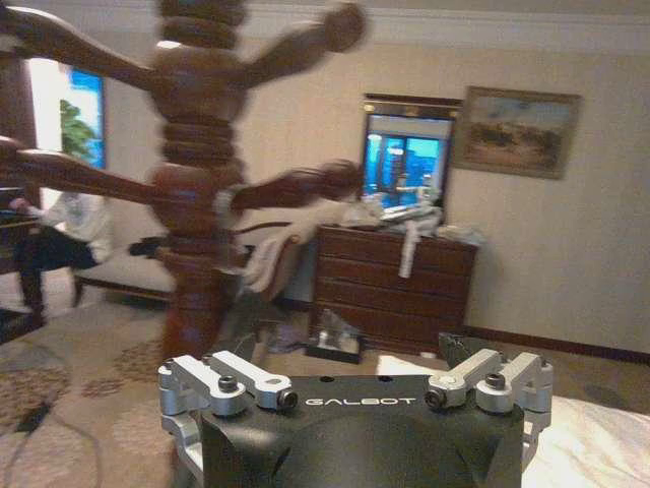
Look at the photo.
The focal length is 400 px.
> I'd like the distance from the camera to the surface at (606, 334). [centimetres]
328.6
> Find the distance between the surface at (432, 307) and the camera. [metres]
2.970
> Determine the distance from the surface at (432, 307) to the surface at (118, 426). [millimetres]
2123
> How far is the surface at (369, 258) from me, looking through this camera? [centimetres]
298.1
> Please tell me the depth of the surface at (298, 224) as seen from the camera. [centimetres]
298.6
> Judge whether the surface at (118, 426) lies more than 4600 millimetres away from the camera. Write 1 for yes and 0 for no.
0
